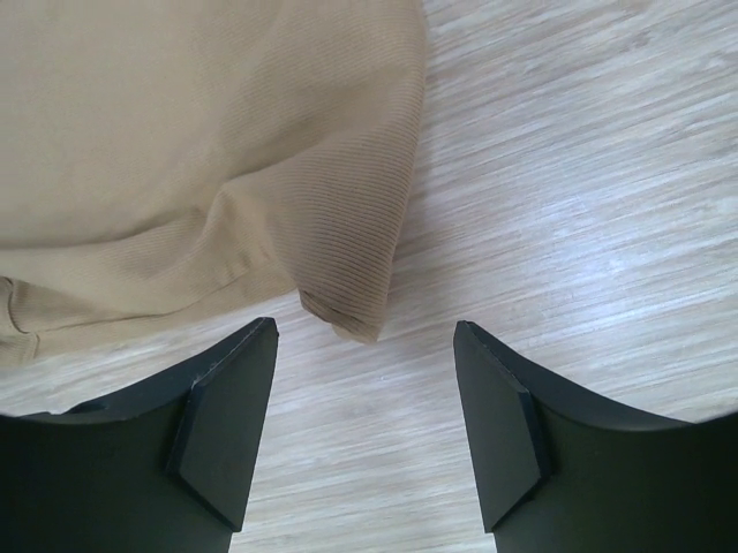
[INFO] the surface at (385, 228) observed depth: 19.0 centimetres
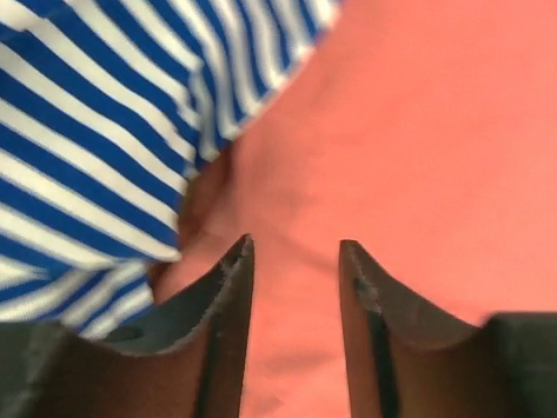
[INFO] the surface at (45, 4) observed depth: 8.4 centimetres
